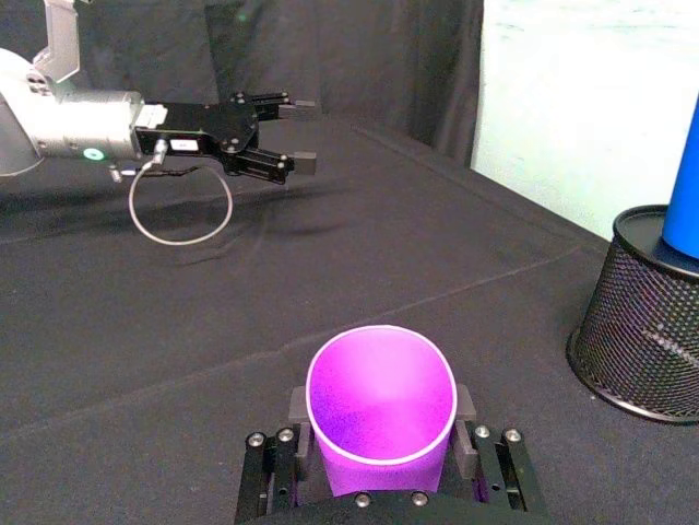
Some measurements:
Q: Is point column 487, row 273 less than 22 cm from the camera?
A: No
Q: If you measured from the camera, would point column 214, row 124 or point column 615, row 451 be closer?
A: point column 615, row 451
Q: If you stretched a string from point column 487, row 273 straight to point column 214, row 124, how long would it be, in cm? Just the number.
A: 26.6
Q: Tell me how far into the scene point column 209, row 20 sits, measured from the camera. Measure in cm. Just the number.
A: 69.6
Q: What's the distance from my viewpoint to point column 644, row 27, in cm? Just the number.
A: 59.3
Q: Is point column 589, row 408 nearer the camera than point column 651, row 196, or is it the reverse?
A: point column 589, row 408
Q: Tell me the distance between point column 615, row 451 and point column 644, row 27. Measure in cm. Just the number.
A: 62.2
